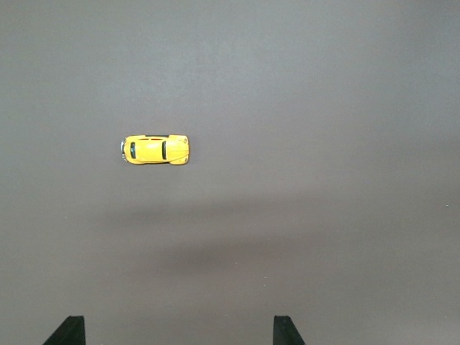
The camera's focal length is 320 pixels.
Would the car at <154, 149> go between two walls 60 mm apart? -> yes
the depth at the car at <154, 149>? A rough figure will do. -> around 502 mm
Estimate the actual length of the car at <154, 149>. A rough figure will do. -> around 112 mm
